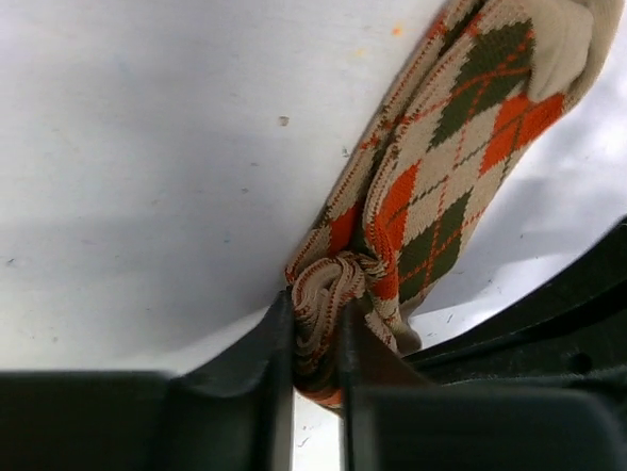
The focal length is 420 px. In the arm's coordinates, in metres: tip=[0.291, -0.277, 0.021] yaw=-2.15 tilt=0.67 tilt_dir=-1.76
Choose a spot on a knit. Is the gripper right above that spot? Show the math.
Knit: at (502, 63)
Where the gripper would land: (302, 282)
Offset right in the image ≈ 0.076 m
Offset up in the image ≈ 0.071 m
Image right, in the arm's axes = (cos(yaw), sin(yaw)) = (cos(-2.15), sin(-2.15)) = (-0.547, -0.837)
Image up, in the arm's axes = (-sin(yaw), cos(yaw)) = (0.837, -0.547)
Move = offset right × image right + offset up × image up = 0.076 × (-0.547, -0.837) + 0.071 × (0.837, -0.547) = (0.018, -0.102) m
New position = tip + move = (0.291, -0.277) + (0.018, -0.102) = (0.309, -0.379) m
Length of the move = √(0.018² + (-0.102)²) = 0.104 m
Lined up (within 0.02 m)? 0.104 ≥ 0.02, so no
